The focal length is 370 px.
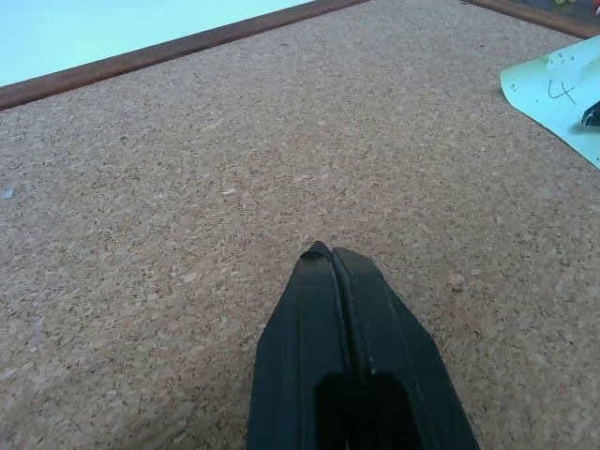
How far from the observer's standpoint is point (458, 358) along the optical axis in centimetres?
8.9

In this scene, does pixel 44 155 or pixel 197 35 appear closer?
pixel 44 155

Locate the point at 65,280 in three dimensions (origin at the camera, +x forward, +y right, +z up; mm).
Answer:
(103, -66, -15)

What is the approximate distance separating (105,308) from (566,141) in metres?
0.176

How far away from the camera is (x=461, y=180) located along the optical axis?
131 mm

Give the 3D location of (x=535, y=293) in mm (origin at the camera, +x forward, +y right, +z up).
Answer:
(101, 65, -18)

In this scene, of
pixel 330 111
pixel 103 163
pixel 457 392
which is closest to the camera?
pixel 457 392

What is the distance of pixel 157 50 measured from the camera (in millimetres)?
196

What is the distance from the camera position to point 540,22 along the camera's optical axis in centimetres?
22.4

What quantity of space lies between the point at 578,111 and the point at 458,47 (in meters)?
0.075

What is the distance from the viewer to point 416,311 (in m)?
0.098

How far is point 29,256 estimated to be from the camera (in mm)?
109

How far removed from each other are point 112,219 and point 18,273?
29 millimetres

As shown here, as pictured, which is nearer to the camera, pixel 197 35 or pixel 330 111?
pixel 330 111

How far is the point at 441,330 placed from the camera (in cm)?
9.4

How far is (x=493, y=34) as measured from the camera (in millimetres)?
215

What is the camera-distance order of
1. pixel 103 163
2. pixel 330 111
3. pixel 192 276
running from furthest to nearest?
1. pixel 330 111
2. pixel 103 163
3. pixel 192 276

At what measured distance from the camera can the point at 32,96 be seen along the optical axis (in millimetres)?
166

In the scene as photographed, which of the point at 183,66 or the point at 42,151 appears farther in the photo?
the point at 183,66

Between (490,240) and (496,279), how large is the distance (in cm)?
1.5

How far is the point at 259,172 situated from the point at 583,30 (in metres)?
0.222

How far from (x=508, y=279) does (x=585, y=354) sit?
0.080ft

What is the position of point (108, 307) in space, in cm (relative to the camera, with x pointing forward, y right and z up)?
(9.8, -5.1, -2.1)
